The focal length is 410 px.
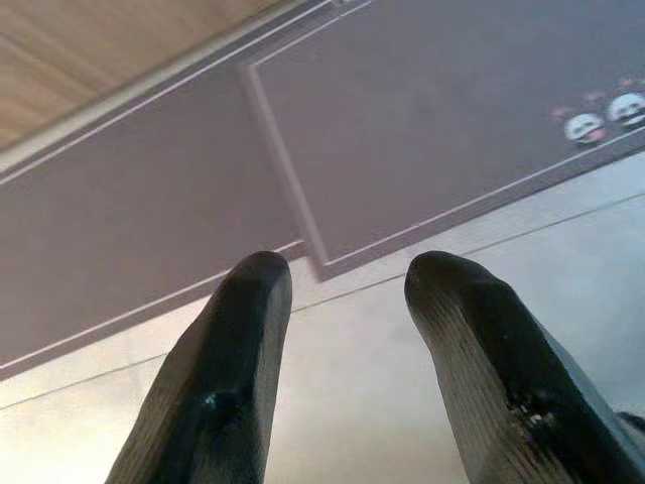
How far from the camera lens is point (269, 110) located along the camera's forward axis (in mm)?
832

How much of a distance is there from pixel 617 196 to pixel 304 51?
61.3 centimetres

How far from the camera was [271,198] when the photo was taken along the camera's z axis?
0.801 m

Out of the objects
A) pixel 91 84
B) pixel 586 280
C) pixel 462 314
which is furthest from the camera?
pixel 91 84

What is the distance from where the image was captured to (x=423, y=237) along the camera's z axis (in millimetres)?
689

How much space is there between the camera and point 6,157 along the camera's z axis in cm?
102.0

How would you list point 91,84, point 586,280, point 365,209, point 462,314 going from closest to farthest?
point 462,314, point 586,280, point 365,209, point 91,84

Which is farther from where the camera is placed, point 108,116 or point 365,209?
point 108,116

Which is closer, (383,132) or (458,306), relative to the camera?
(458,306)

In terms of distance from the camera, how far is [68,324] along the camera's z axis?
921mm

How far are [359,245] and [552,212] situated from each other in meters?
0.312

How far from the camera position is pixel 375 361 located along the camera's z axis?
2.271ft

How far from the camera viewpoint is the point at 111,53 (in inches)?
32.35

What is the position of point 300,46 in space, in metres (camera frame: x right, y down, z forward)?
(-0.051, -0.396, 0.832)

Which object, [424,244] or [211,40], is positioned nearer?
[424,244]

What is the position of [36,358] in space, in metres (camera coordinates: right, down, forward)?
(-0.658, 0.267, 0.926)

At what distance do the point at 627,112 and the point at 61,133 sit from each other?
117.3 centimetres

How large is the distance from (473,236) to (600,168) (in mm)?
210

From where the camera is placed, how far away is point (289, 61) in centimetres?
83.7

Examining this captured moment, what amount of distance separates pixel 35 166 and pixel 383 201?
2.901ft

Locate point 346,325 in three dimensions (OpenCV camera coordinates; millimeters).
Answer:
(36, 146, 716)

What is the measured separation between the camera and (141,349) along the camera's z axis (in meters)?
0.844

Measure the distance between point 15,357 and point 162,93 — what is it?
0.712m
